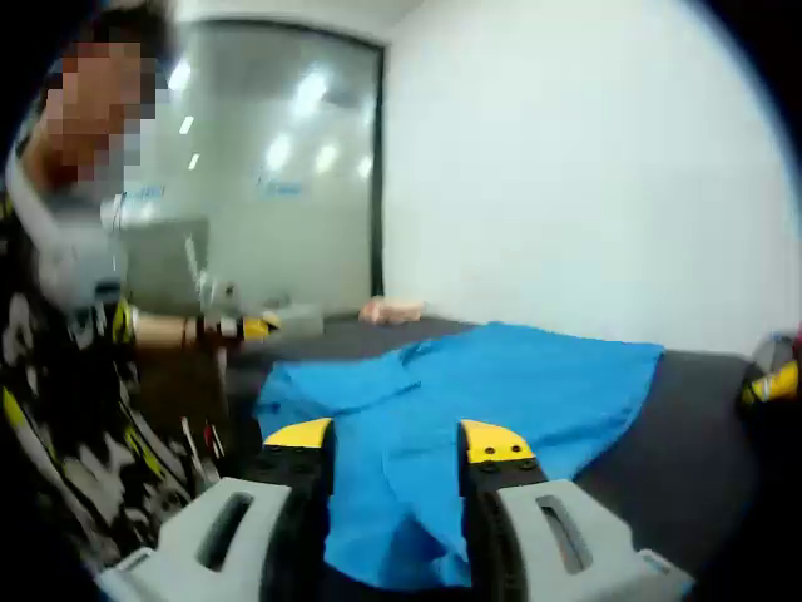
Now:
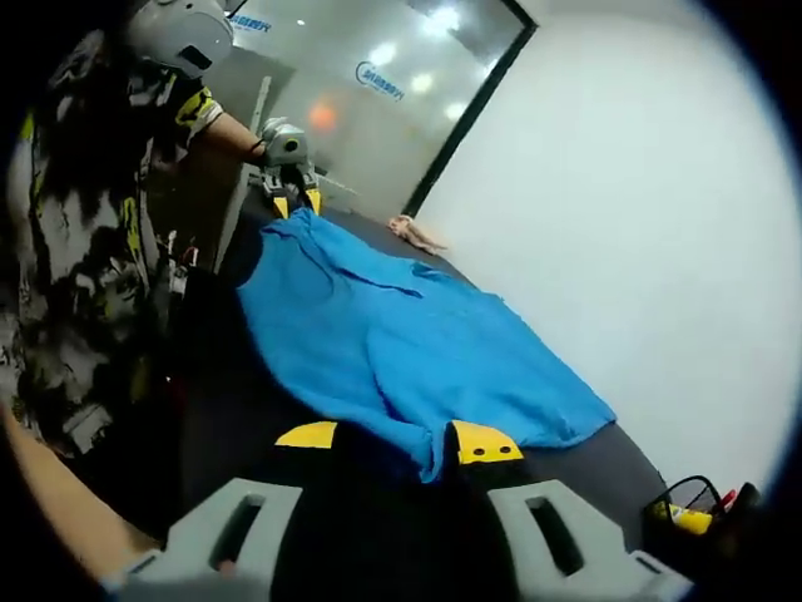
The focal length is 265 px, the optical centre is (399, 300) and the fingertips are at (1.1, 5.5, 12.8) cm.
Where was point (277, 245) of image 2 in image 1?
[271, 423]
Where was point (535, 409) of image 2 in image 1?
[578, 430]
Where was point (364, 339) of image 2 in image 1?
[383, 474]
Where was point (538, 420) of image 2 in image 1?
[585, 437]
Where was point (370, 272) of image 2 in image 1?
[363, 396]
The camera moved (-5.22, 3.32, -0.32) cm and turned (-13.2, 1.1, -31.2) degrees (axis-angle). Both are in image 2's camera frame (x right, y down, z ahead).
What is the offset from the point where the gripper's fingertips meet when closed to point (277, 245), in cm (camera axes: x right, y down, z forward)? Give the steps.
Same point in image 1: (271, 423)
Lens distortion: too large to triangulate
Depth ≈ 26.3 cm
Right of the camera ≈ -13.3 cm
Down from the camera ≈ -6.1 cm
Offset = (right, down, depth) - fingertips = (-13.3, -6.1, 26.3) - (1.1, 5.5, 12.8) = (-14.4, -11.6, 13.5) cm
If I closed now, would that point be between the fingertips? no
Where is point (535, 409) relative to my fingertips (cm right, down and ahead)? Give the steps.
Same point in image 1: (578, 430)
Lens distortion: too large to triangulate
Depth ≈ 23.0 cm
Right of the camera ≈ 14.0 cm
Down from the camera ≈ 11.2 cm
Offset = (right, down, depth) - fingertips = (14.0, 11.2, 23.0) - (1.1, 5.5, 12.8) = (12.9, 5.7, 10.2) cm
If I closed now, would that point be between the fingertips? no
